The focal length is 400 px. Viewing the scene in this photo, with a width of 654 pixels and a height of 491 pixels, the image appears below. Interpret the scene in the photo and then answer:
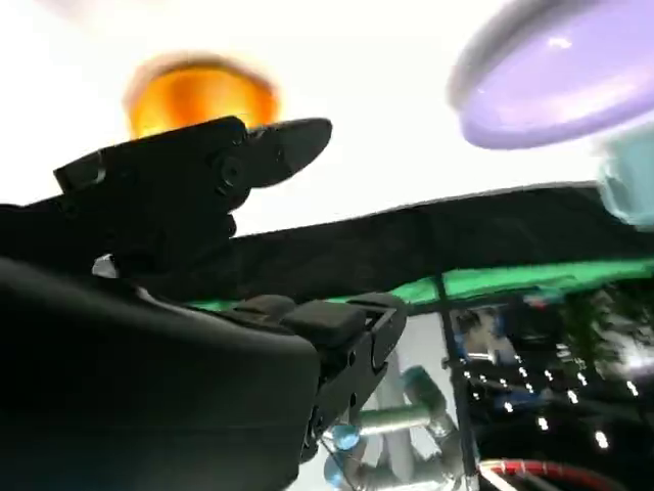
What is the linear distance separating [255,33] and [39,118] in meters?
0.163

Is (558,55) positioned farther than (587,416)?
No

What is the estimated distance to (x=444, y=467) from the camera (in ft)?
4.926

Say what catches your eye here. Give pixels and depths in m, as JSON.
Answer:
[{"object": "orange bread", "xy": [200, 94], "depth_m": 0.249}]

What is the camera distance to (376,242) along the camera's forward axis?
2.935 feet

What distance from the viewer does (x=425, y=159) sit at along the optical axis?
1.416ft

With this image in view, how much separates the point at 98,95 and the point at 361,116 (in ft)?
0.617

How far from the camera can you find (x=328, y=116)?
1.043 feet

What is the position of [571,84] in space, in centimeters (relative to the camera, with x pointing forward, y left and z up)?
(31.0, -19.1, 12.9)

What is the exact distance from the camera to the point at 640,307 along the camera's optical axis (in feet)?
11.508

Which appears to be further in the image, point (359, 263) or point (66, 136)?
point (359, 263)

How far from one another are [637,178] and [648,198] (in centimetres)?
2.6

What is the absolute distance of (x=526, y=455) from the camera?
452.2 centimetres

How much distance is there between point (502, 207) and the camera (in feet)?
3.005

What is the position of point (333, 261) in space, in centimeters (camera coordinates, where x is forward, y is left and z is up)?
(87.3, -1.4, -2.6)

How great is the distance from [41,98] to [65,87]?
0.021m

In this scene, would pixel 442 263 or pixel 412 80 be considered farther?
pixel 442 263

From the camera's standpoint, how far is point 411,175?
0.474 m
